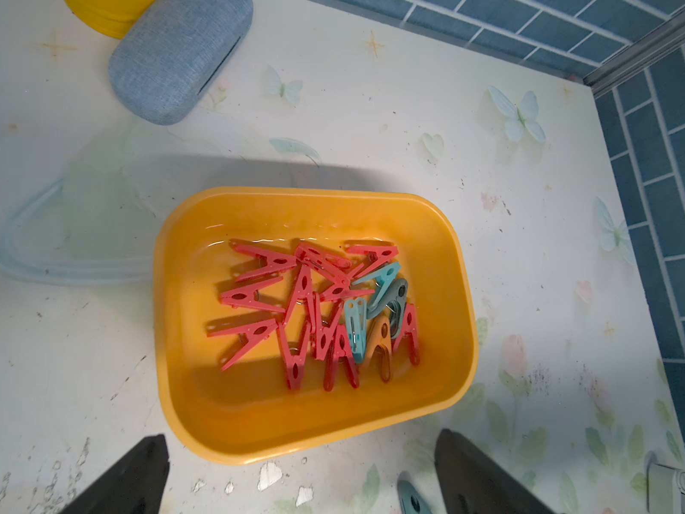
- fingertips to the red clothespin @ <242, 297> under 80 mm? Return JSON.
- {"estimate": false}
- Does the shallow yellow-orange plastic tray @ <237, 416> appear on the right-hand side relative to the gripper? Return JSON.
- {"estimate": false}
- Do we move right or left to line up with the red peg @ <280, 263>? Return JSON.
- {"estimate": "left"}
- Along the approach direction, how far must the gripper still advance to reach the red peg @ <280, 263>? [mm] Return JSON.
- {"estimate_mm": 175}
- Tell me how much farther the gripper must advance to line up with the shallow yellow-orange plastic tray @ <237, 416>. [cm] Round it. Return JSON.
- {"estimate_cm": 9}
